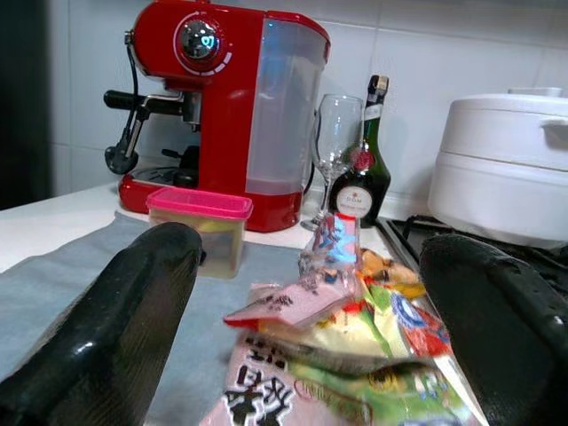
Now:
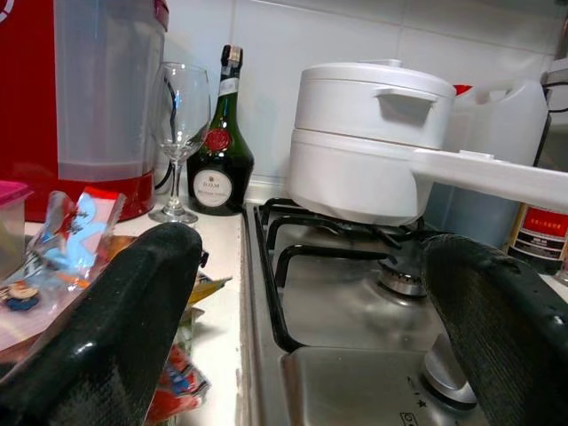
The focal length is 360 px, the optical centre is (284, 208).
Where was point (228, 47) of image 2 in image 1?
[376, 77]
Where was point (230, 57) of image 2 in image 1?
[378, 86]
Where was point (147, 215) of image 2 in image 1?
[299, 224]
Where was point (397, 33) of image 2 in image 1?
[540, 54]
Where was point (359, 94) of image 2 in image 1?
[524, 124]
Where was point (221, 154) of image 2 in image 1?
[362, 173]
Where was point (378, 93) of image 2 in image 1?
[545, 124]
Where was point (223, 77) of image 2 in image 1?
[368, 104]
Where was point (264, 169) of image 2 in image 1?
[393, 186]
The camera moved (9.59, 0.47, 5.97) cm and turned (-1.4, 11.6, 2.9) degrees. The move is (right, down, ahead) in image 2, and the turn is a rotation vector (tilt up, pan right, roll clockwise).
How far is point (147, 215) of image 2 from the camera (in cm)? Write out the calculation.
Match in image 1: (299, 224)
Lens distortion: small
Without the rotation = (299, 224) rotated by (1.4, -11.6, -2.9) degrees = (226, 216)
Shift in x = 226 - 147 = 79 px
Pixels from centre = 226 - 284 = -58 px
Depth = (focal length * move right - pixels from centre * move ahead) / shift = (360 * 9.59 - (-58) * 5.97) / 79 = (3452.4 - (-346.26)) / 79 = 3798.66 / 79 = 48.1 cm
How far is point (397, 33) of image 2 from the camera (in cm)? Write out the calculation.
Match in image 1: (540, 54)
Lens distortion: small
Without the rotation = (540, 54) rotated by (1.4, -11.6, -2.9) degrees = (438, 51)
Shift in x = 438 - 397 = 41 px
Pixels from centre = 438 - 284 = 154 px
Depth = (focal length * move right - pixels from centre * move ahead) / shift = (360 * 9.59 - 154 * 5.97) / 41 = (3452.4 - 919.38) / 41 = 2533.02 / 41 = 61.8 cm
